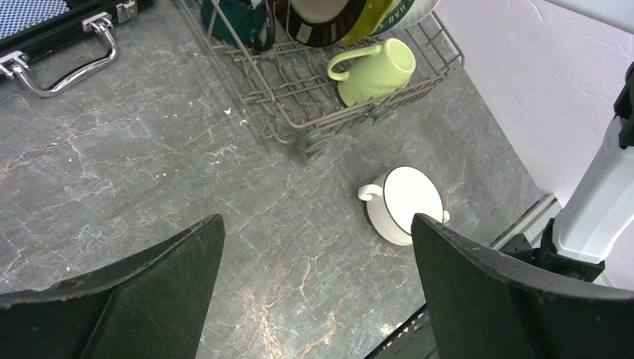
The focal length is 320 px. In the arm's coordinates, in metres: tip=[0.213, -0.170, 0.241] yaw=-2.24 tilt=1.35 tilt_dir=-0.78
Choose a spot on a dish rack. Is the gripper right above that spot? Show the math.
Dish rack: at (282, 85)
Spot straight below the gripper: (221, 285)
Error right in the image ≈ 0.050 m
Error up in the image ≈ 0.283 m
Image right, in the arm's axes = (cos(yaw), sin(yaw)) = (cos(-2.24), sin(-2.24)) = (-0.620, -0.784)
Image up, in the arm's axes = (-sin(yaw), cos(yaw)) = (0.784, -0.620)
Move = error right · image right + error up · image up = 0.050 · (-0.620, -0.784) + 0.283 · (0.784, -0.620) = (0.191, -0.215) m
Target = tip + move = (0.213, -0.170) + (0.191, -0.215) = (0.404, -0.385) m
Distance to move = √(0.191² + (-0.215)²) = 0.288 m
Lined up (within 0.02 m)? 0.288 ≥ 0.02, so no
